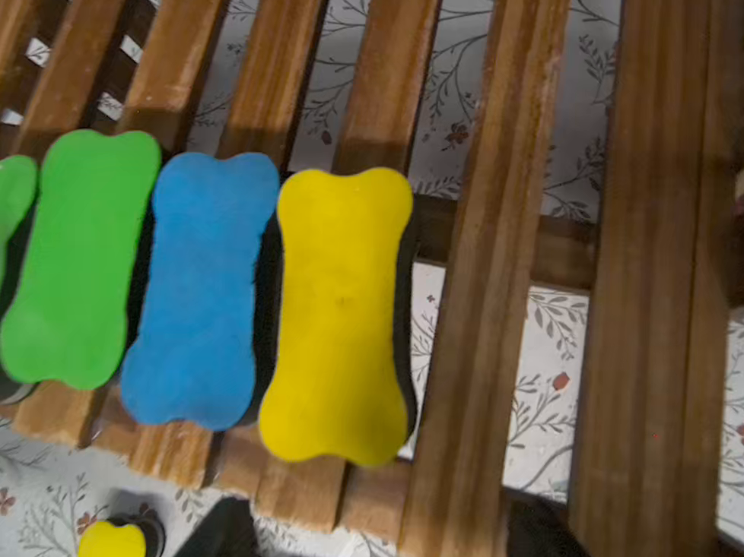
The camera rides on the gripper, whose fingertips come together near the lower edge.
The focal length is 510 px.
L/R of the yellow eraser w.r.t. gripper: left
the yellow eraser vertical misalignment, end effector frame: up by 11 mm
TCP to the yellow eraser along tool axis: 47 mm
